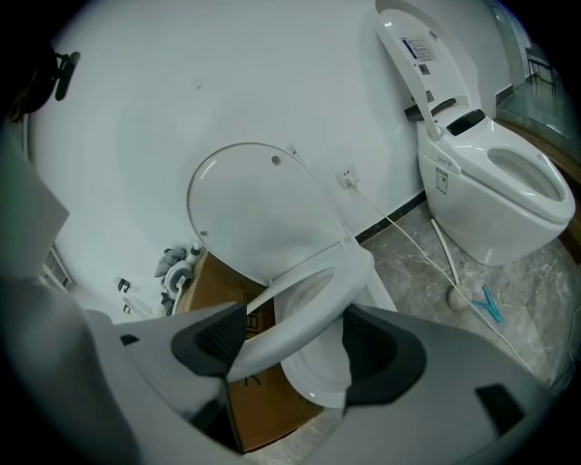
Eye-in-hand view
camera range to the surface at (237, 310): 8 cm
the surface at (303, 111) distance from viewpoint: 36 cm
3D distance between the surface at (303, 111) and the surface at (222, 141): 29 cm
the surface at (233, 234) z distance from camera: 35 cm
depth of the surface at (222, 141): 38 cm
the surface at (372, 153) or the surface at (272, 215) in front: The surface at (272, 215)
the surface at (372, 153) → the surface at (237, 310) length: 66 cm
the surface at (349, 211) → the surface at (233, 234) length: 54 cm
